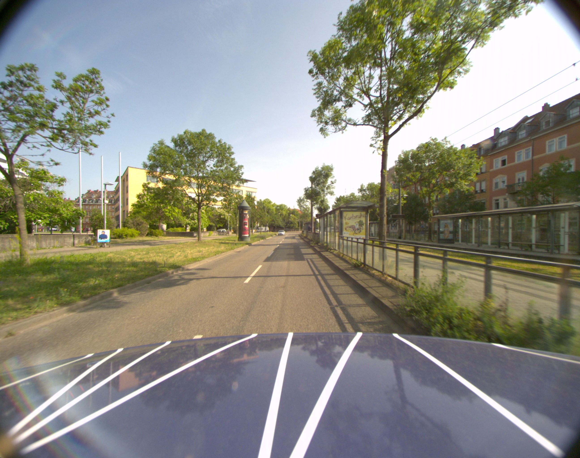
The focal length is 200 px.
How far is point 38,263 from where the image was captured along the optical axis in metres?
7.15

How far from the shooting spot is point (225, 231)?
46402 millimetres

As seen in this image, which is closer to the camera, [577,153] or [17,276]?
[17,276]

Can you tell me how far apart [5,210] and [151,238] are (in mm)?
11862

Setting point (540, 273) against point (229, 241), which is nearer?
point (540, 273)

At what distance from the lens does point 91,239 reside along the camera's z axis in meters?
15.5

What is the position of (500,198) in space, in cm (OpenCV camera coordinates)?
(3501, -556, 3414)

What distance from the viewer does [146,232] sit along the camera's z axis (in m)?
28.4

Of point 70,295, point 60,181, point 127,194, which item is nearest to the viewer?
point 70,295

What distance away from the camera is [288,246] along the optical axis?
20.0 m

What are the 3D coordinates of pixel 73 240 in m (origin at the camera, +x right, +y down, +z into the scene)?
(-15.17, 0.61, 14.18)

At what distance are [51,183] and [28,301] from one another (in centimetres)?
1872

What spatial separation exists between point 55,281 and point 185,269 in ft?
11.8

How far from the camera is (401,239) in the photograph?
1004 inches

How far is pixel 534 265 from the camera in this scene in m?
9.37

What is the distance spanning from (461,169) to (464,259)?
1117cm

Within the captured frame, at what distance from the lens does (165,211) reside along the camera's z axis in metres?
29.3

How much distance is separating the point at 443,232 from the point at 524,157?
1063 inches

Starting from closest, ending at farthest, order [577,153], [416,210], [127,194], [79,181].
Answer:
[79,181] < [577,153] < [416,210] < [127,194]

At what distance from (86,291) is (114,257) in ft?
19.6

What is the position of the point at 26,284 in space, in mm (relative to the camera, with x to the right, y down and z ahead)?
(-7319, 1460, 5636)

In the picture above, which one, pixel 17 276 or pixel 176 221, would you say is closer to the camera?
pixel 17 276

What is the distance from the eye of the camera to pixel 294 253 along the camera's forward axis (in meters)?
14.0
